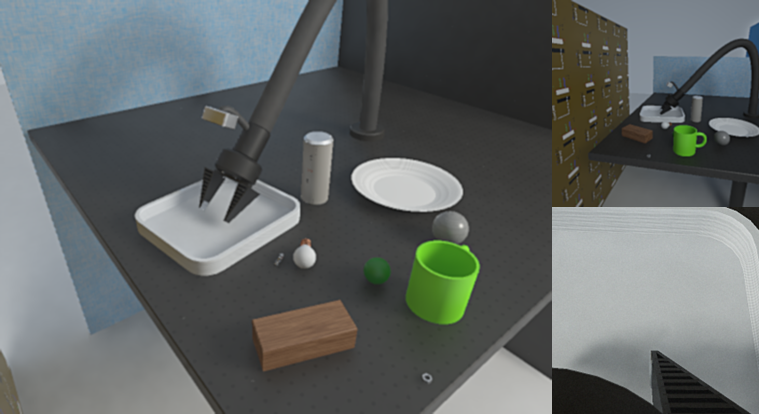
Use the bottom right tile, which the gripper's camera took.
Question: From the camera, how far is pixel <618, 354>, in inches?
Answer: 6.7 inches

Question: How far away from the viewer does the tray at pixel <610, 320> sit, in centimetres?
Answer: 17.9 centimetres

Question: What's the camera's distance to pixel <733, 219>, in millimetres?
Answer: 191 millimetres

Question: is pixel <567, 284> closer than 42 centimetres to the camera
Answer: yes

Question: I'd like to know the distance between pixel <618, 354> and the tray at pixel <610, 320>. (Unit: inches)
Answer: 0.9 inches

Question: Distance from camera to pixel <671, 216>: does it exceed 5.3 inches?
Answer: yes

